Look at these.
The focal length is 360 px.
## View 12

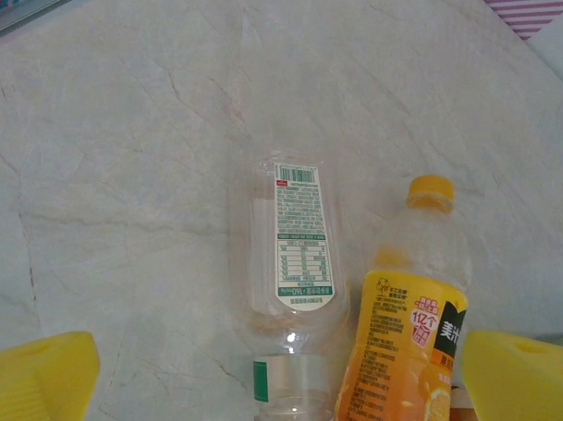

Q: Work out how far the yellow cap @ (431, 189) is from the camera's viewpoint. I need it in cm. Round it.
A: 25 centimetres
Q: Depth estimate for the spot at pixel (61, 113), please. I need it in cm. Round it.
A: 22 centimetres
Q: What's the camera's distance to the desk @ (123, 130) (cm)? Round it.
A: 23 centimetres
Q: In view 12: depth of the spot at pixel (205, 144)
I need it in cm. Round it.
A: 25 centimetres
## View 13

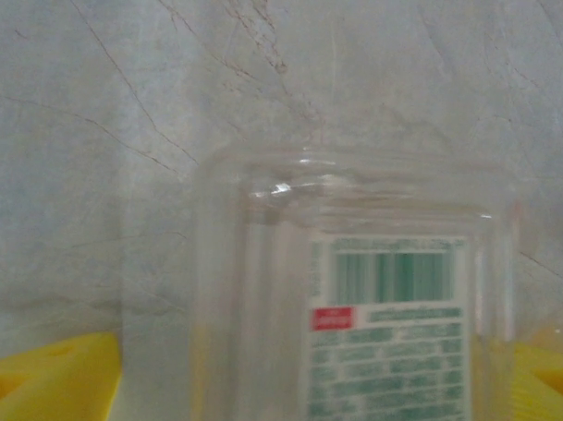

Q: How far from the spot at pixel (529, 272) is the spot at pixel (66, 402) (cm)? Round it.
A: 15 centimetres
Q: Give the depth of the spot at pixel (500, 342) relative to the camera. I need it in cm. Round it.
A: 13 centimetres
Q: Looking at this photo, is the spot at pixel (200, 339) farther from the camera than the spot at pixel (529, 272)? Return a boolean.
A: false
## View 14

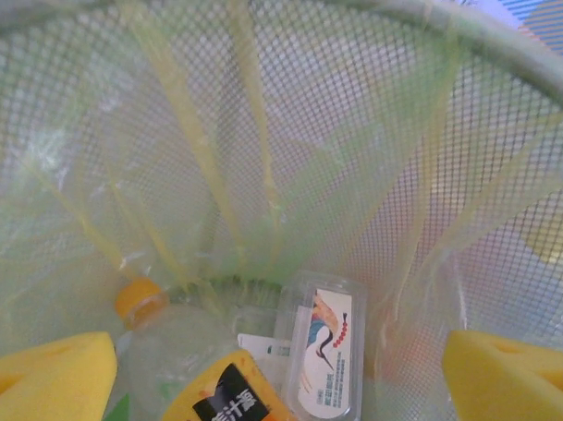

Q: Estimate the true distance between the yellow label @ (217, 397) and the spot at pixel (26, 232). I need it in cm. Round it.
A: 12 centimetres
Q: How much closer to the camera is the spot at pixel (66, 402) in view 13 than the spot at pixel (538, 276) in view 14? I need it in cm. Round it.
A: 10 centimetres
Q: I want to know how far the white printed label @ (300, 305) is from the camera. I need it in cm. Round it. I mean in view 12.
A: 18 centimetres
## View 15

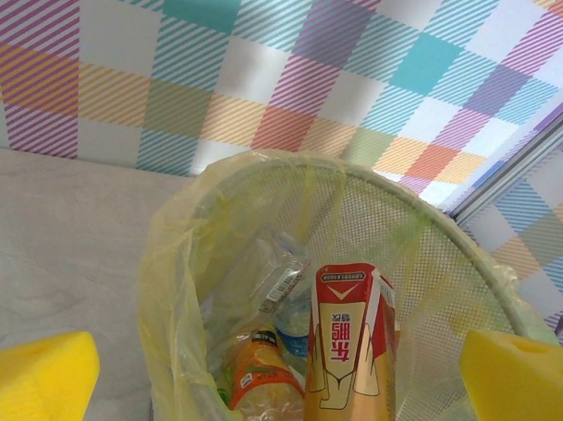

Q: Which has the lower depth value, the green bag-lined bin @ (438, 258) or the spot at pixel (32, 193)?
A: the green bag-lined bin @ (438, 258)
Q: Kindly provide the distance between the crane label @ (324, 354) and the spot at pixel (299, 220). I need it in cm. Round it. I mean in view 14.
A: 9 centimetres
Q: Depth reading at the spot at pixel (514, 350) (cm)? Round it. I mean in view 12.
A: 8 centimetres
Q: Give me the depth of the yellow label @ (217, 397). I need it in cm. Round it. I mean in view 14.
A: 18 centimetres
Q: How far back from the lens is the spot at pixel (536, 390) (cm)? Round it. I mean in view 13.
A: 6 centimetres
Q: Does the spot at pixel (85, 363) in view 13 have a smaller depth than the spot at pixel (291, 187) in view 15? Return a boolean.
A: true
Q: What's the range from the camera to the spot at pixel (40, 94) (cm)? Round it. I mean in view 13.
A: 9 centimetres
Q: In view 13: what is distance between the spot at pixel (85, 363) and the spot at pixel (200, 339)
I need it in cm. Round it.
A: 3 centimetres
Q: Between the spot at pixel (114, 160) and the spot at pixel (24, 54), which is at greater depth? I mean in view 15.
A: the spot at pixel (114, 160)
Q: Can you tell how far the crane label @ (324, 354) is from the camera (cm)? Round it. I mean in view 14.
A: 22 centimetres
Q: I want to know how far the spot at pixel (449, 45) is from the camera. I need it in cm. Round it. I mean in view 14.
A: 14 centimetres
